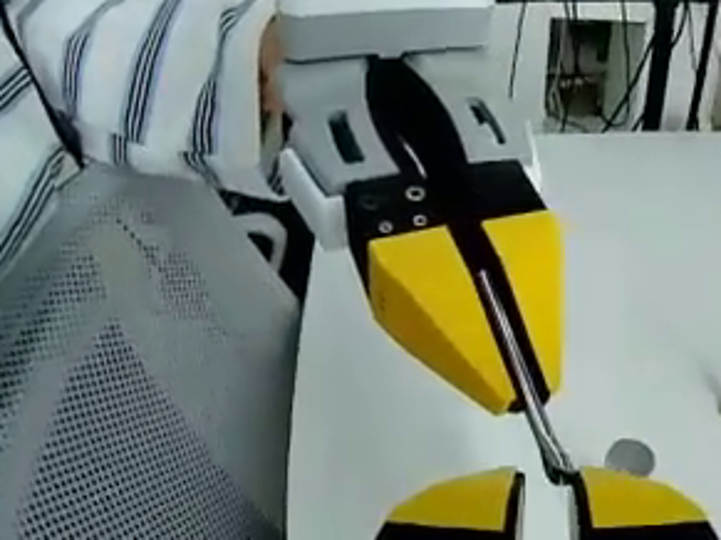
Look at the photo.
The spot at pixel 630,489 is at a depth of 9 centimetres.
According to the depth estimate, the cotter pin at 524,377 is 11 centimetres from the camera.
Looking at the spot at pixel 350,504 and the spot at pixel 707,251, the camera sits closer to the spot at pixel 350,504.
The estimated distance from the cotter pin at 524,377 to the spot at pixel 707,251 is 34 centimetres.
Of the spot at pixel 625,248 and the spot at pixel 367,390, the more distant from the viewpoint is the spot at pixel 625,248.
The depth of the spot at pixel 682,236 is 37 centimetres.
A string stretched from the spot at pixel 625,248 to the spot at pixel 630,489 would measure 32 centimetres.
